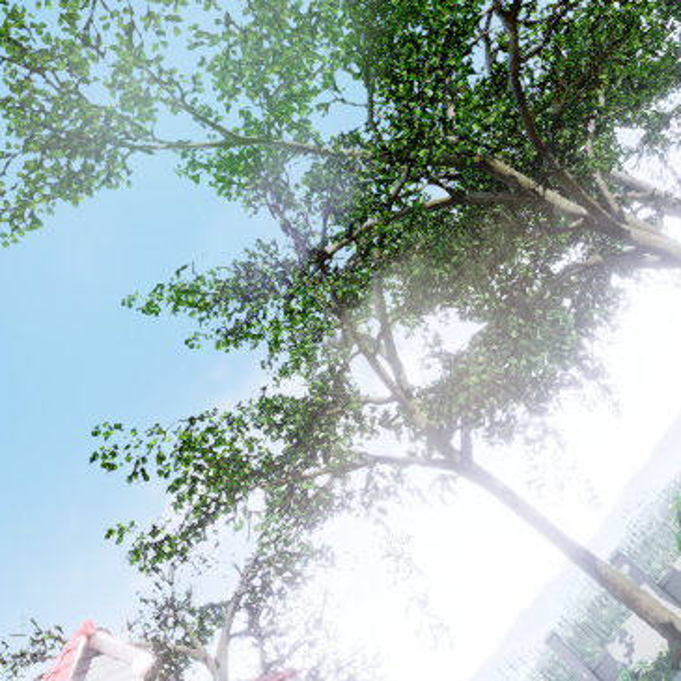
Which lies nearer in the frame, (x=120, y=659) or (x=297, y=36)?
(x=297, y=36)

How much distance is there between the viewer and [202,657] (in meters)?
24.8

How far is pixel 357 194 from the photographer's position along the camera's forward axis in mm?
18572

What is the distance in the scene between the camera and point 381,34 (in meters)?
14.8

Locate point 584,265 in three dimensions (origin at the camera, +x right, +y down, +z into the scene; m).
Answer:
(6.47, -2.11, 15.69)

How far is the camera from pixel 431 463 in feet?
60.6

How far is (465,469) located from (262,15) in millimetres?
14354

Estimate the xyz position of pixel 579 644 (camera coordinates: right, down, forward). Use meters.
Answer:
(12.01, 14.93, 31.91)

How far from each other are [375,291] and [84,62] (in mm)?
12976

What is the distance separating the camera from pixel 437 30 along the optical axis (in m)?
16.7

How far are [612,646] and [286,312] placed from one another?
28.2 metres

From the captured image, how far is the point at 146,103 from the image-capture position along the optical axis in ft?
37.5

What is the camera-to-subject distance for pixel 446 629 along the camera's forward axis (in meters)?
12.5

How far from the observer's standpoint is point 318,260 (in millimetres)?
16911

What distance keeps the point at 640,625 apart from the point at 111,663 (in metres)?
14.7

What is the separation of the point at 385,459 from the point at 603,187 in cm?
1181

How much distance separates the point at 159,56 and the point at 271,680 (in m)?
14.6

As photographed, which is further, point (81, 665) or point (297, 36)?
point (81, 665)

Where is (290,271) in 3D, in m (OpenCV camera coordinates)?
(-1.43, -2.10, 16.81)

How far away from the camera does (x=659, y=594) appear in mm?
18394
